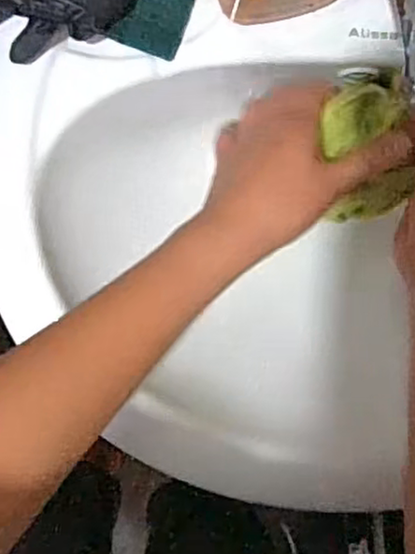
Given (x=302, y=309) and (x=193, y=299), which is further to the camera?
(x=302, y=309)

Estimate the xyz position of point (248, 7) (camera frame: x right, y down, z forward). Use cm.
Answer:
(2.3, -15.8, 37.0)

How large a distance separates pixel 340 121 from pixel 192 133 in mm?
123

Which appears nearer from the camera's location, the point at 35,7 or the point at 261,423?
the point at 35,7

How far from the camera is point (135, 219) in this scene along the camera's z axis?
450mm

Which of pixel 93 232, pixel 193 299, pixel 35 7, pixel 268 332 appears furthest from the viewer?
pixel 268 332

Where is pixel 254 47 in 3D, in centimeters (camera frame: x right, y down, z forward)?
(3.0, -14.6, 40.4)

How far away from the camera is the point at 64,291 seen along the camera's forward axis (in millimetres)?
406

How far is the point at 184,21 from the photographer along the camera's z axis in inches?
15.65

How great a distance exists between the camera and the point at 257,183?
0.352 m

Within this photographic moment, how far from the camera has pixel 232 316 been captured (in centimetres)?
47.2

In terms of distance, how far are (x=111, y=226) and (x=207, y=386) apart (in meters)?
0.123

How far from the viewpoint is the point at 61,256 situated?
40.8 cm

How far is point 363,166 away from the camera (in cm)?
36.1

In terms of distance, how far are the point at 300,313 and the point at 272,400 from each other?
7.3 cm

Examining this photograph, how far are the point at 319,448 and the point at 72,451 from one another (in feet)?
0.607

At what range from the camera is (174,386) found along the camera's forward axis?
0.432 meters

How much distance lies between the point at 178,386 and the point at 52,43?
8.86 inches

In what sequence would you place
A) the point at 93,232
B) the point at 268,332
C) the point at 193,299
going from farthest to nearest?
1. the point at 268,332
2. the point at 93,232
3. the point at 193,299

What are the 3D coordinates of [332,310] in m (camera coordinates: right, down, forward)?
(0.094, 0.025, 0.489)

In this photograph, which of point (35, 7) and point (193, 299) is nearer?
point (193, 299)

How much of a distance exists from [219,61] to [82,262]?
154mm

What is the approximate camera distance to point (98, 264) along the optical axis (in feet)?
1.388
